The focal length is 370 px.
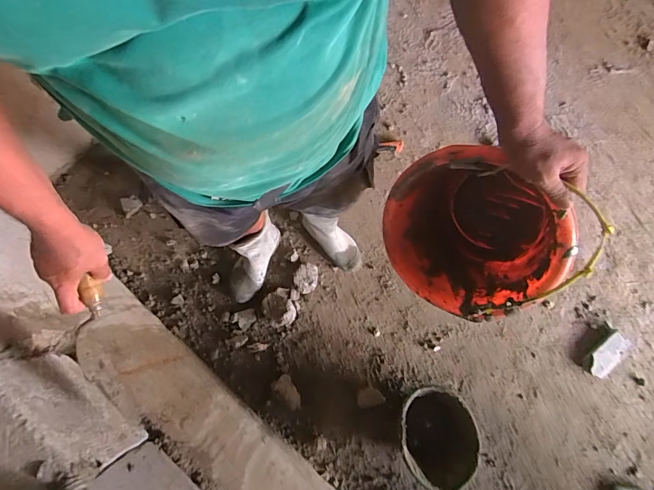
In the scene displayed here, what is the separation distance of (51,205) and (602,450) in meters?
1.522

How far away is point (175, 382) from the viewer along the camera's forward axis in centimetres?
88.7

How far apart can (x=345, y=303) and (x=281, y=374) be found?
0.306m

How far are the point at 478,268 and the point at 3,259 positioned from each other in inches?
38.87

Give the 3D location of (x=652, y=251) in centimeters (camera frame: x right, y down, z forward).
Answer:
(115.8, 2.3, 130.5)

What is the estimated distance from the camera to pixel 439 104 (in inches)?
56.84

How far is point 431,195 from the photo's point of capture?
77.1cm

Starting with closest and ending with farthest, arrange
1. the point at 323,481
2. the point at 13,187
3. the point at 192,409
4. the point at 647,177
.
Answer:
the point at 13,187
the point at 192,409
the point at 323,481
the point at 647,177

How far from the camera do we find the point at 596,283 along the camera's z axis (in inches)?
48.95

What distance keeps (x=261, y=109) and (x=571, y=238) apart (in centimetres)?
45.5

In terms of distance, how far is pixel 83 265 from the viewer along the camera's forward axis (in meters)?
0.472

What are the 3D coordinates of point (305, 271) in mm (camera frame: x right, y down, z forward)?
(-73, 88, 1230)

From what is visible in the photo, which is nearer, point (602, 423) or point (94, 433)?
point (94, 433)

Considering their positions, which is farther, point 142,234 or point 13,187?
point 142,234

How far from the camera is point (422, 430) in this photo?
41.07 inches

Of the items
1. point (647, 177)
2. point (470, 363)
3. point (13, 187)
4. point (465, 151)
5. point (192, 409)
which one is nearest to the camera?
point (13, 187)

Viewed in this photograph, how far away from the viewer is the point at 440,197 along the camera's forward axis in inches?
30.58

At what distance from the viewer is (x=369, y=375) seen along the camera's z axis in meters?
1.172

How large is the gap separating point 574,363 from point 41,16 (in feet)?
4.798

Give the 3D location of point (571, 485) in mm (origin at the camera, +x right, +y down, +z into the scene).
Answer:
(736, 725, 1104)

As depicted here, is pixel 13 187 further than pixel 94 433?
No

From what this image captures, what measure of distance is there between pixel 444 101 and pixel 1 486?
157.7 centimetres

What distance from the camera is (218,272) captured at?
1.243 m
